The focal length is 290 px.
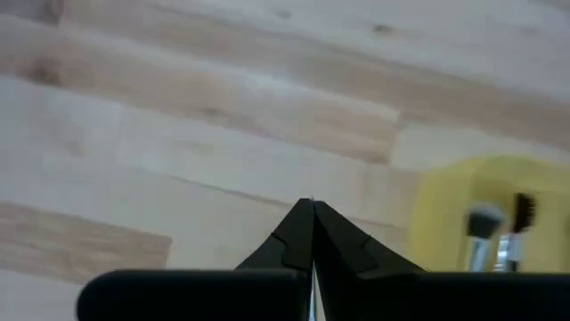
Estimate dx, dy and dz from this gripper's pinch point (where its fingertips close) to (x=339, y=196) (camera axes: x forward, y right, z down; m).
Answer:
(0.108, 0.030, 0.007)

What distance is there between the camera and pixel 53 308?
0.207 meters

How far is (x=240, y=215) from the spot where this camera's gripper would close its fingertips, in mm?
116

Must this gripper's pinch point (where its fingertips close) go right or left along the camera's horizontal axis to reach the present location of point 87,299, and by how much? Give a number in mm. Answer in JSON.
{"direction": "left", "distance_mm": 35}

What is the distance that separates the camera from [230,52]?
0.701ft

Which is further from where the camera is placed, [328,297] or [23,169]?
[23,169]

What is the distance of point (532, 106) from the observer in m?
0.224

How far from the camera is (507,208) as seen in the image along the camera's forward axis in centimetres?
22.1

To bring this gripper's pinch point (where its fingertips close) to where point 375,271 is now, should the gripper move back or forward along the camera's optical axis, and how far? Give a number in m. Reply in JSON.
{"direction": "back", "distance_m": 0.052}

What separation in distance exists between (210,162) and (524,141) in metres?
0.243

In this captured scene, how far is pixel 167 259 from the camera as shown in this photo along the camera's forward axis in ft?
0.693

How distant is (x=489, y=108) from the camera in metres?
0.223

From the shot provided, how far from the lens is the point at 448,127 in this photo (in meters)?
0.221

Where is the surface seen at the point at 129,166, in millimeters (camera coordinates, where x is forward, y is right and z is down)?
(210, -114, 2)

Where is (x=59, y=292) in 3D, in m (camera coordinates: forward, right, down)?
(0.207, -0.164, 0.094)

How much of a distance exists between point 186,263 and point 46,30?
19.7 cm

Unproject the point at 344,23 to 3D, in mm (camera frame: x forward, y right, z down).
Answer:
(218, 44, -105)

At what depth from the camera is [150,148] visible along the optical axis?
0.211m

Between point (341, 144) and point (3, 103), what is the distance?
0.809 feet

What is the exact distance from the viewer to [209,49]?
213 millimetres

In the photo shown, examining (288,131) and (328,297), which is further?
(288,131)

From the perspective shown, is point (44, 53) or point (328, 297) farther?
point (44, 53)

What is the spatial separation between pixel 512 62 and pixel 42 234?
1.238 ft

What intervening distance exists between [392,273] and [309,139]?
0.539 ft
